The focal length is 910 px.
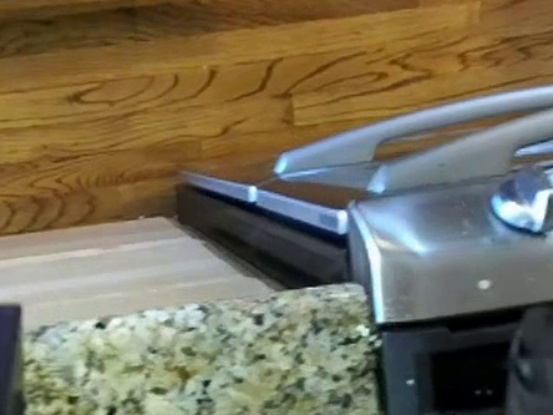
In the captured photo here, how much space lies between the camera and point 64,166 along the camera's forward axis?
61.33 inches

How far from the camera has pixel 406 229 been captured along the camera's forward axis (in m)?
0.70

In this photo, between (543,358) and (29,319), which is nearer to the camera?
(543,358)

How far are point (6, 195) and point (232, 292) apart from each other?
0.91m

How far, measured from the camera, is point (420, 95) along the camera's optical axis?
1.72 metres

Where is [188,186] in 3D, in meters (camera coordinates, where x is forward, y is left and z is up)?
(1.516, 0.146, 0.035)

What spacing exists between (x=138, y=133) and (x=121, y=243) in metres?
0.43

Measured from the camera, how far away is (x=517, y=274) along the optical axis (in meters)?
0.70

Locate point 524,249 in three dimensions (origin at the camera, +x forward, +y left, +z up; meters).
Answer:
(0.701, -0.174, -0.032)

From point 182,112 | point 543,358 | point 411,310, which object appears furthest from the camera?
point 182,112

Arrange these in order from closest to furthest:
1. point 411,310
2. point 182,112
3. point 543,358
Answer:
point 543,358
point 411,310
point 182,112

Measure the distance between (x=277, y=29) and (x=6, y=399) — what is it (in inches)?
61.21

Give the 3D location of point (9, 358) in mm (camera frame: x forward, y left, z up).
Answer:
(131, 40, -22)

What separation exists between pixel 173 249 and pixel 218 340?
1.379 feet

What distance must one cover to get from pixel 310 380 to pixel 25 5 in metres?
1.04

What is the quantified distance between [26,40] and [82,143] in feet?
0.65

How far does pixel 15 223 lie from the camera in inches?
60.81

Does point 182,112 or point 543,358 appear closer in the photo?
point 543,358

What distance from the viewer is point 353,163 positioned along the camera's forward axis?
1.07 m

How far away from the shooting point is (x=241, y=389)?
0.68 meters

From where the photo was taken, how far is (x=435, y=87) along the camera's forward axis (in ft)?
5.68

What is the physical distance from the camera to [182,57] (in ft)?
5.24

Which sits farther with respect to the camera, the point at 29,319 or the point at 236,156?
the point at 236,156
